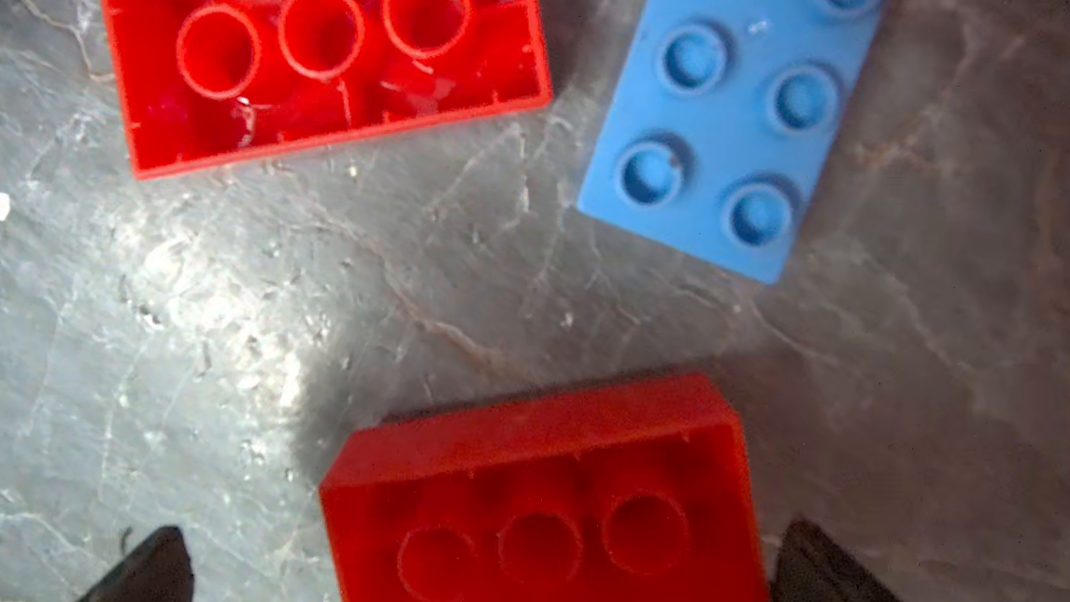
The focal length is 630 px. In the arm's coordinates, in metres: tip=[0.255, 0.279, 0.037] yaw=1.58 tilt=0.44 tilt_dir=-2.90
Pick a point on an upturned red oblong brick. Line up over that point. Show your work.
Upturned red oblong brick: at (547, 529)
Where the gripper would land: (468, 549)
Offset right in the picture ~ 0.013 m
Offset up in the picture ~ 0.002 m
Picture right, in the arm's axes = (cos(yaw), sin(yaw)) = (cos(1.58), sin(1.58)) = (-0.009, 1.000)
Picture up, in the arm's axes = (-sin(yaw), cos(yaw)) = (-1.000, -0.009)
Move = offset right * picture right + offset up * picture up = 0.013 * (-0.009, 1.000) + 0.002 * (-1.000, -0.009) = (-0.002, 0.013) m
Goal = tip + move = (0.255, 0.279) + (-0.002, 0.013) = (0.253, 0.292) m
Distance to move = sqrt((-0.002)**2 + 0.013**2) = 0.013 m
Lined up before the move (within 0.02 m)? 0.013 < 0.02, so yes
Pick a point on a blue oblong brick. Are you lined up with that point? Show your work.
Blue oblong brick: at (762, 21)
Where the gripper would land: (468, 549)
Offset right in the picture ~ 0.043 m
Offset up in the picture ~ 0.075 m
Picture right, in the arm's axes = (cos(yaw), sin(yaw)) = (cos(1.58), sin(1.58)) = (-0.009, 1.000)
Picture up, in the arm's axes = (-sin(yaw), cos(yaw)) = (-1.000, -0.009)
Move = offset right * picture right + offset up * picture up = 0.043 * (-0.009, 1.000) + 0.075 * (-1.000, -0.009) = (-0.075, 0.042) m
Goal = tip + move = (0.255, 0.279) + (-0.075, 0.042) = (0.180, 0.321) m
Distance to move = sqrt((-0.075)**2 + 0.042**2) = 0.086 m
Lined up (within 0.02 m)? 0.086 >= 0.02, so no
